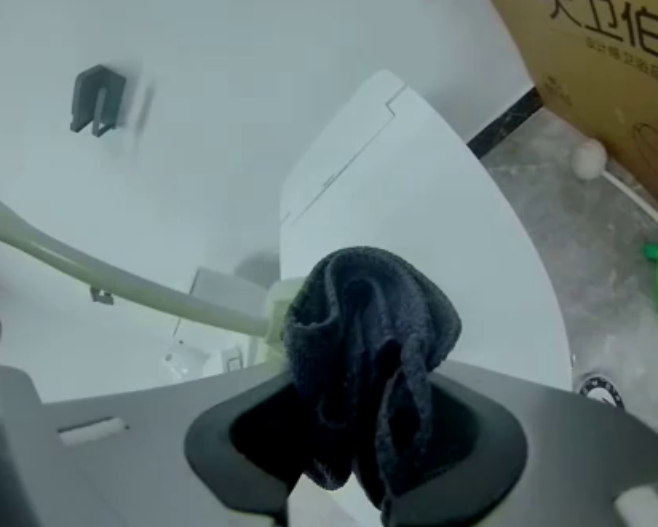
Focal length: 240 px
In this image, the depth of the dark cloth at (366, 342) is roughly 8.9 cm.
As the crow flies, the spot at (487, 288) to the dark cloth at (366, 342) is 13.5 cm.
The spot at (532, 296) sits 13.6 cm from the camera.
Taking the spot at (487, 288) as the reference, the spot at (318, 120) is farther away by 42.6 cm.
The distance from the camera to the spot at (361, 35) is 41.1 cm.
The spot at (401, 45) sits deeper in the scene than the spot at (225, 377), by 34.5 cm.
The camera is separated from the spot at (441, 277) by 20.3 cm.
